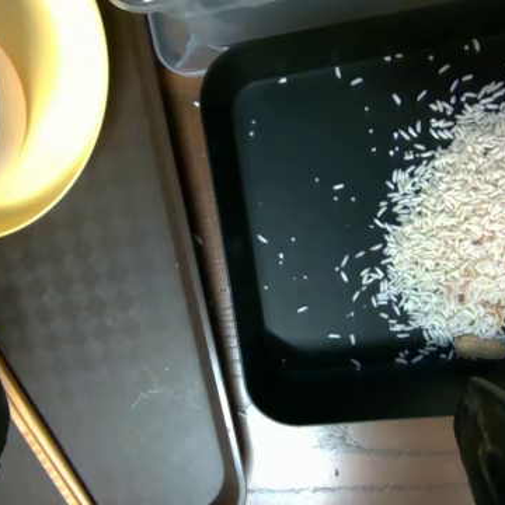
**Question:** Given the wrist camera frame, should the end effector be moved up or down to point directly at the black tray seen at (x=312, y=142)?
**Answer:** up

**Question:** Would you say the yellow plate seen at (x=48, y=32) is less than 10 centimeters from the gripper's fingertips?
**Answer:** no

**Question:** does the gripper need to shift right to line up with the black tray seen at (x=312, y=142)
**Answer:** yes

**Question:** What's the distance to the black tray seen at (x=312, y=142) from the camera position?
**Answer:** 24.5 centimeters

